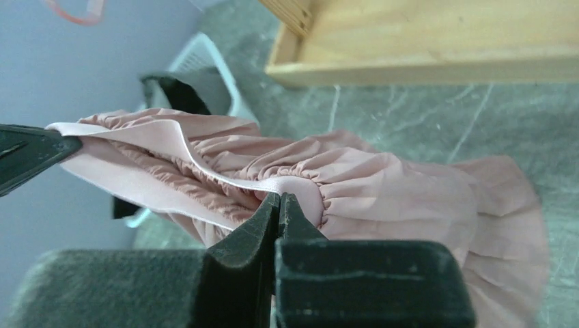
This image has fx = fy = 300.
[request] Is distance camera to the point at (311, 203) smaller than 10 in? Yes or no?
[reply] yes
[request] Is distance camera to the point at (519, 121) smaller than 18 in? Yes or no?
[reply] yes
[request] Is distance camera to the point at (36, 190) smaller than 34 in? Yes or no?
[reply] yes
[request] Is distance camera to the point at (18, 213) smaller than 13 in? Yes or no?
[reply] no
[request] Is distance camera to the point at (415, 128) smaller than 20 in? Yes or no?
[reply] yes
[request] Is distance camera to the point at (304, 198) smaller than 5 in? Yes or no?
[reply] no
